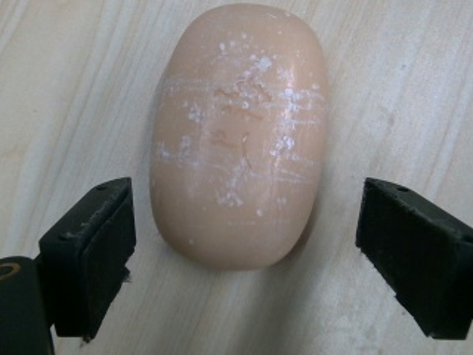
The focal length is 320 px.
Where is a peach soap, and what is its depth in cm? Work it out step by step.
Position in the image: (238, 133)
Edge pixels: (154, 128), (323, 146)
Size in the image = √((323 − 154)² + (146 − 128)²) = 170 px
Actual size ≈ 5.5 cm
Distance = focal length × actual size ÷ size in the image = 320 × 5.5 ÷ 170 = 10.4 cm
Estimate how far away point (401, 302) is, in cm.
7.9
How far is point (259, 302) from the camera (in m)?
0.122
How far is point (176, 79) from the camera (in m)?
0.106
